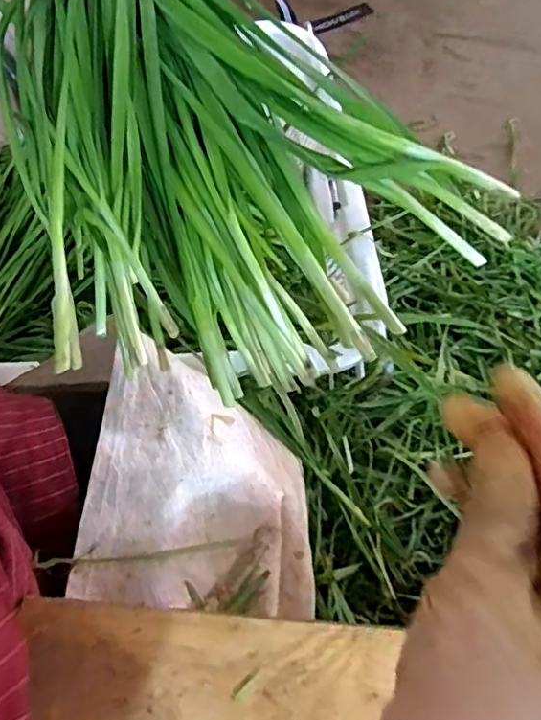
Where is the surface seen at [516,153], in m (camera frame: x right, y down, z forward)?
(0.470, -0.433, 1.170)

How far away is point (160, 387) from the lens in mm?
447

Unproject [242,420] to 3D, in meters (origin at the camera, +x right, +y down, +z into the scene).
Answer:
(-0.034, 0.044, 0.506)

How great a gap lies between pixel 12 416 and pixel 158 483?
12.3cm

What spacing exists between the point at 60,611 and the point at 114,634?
3.5 centimetres

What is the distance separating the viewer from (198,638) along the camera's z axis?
371 mm

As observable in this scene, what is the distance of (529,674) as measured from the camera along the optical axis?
0.191m

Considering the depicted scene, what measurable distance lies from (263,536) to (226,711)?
4.85 inches

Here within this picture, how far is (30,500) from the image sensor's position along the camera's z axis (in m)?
0.399

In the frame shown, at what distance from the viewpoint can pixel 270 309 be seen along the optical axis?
26.7cm

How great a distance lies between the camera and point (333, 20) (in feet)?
3.934

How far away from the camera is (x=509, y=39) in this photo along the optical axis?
1245mm

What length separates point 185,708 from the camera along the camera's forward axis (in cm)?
36.4

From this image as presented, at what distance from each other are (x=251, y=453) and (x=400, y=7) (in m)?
1.201

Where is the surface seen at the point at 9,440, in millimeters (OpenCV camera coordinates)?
(-202, 58, 405)

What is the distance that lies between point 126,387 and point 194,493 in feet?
0.303

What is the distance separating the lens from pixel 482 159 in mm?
1172
